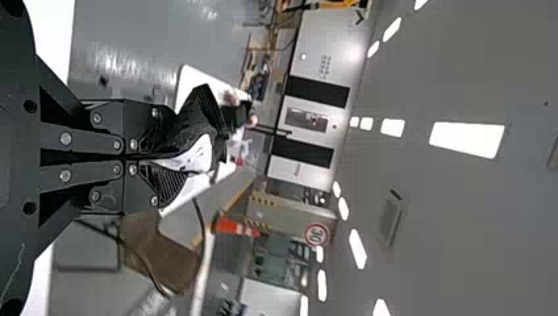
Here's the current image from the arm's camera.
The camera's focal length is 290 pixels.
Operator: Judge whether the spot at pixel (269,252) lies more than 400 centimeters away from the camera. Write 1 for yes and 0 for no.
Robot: 1
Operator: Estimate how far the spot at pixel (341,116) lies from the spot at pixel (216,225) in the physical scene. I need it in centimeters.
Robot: 552.2 centimeters
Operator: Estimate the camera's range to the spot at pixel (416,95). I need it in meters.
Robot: 4.266 meters
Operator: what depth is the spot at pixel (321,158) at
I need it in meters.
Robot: 8.978 meters
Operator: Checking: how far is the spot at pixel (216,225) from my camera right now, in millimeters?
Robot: 4911 millimeters
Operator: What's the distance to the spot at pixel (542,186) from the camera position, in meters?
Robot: 1.794 meters
